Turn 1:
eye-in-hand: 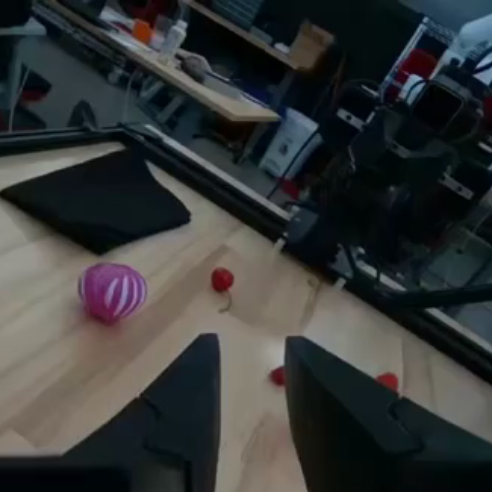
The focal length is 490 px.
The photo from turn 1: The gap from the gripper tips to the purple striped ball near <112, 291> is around 28.2 centimeters.
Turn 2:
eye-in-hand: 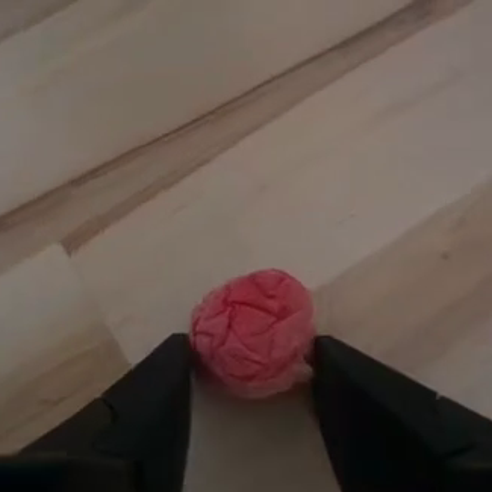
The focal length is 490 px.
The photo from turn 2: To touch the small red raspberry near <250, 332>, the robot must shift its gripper 0.1 centimeters left, 1.0 centimeters up and 0.6 centimeters back.
